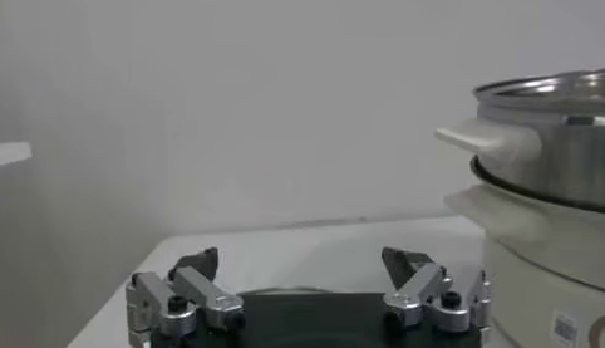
pixel (298, 261) depth from viewpoint:
57.9 cm
camera proximity pixel (1, 116) vs pixel (473, 123):
pixel (473, 123)
relative depth pixel (19, 339) wrt pixel (170, 152):
10.3 cm
